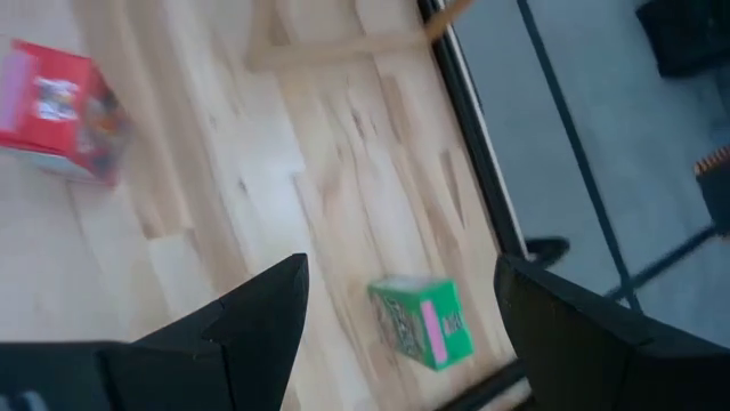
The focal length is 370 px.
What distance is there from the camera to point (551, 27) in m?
1.80

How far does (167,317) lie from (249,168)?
170mm

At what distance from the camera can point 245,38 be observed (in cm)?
42.2

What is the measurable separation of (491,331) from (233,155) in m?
0.39

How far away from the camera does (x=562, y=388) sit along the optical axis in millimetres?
74

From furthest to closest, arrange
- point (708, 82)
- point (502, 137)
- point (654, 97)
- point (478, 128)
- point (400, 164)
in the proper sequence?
1. point (708, 82)
2. point (654, 97)
3. point (502, 137)
4. point (478, 128)
5. point (400, 164)

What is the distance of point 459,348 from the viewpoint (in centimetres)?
32.6

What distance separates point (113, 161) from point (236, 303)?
34.1 centimetres

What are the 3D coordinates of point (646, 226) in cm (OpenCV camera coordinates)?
(140.9, 9.2, 184.3)

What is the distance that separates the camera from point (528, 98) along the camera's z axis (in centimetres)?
167.5

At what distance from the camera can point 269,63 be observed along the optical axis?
0.42 meters

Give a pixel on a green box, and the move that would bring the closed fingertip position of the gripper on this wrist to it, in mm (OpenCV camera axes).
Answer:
(422, 323), offset (37, 84, 216)

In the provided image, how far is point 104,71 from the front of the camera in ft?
1.18

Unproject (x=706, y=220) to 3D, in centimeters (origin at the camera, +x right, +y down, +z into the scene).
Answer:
(189.9, 7.0, 203.7)

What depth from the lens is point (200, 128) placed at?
38.8 cm

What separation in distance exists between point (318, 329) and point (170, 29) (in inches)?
14.25

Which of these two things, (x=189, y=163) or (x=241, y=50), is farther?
(x=241, y=50)

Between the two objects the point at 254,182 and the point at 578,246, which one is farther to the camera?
the point at 578,246
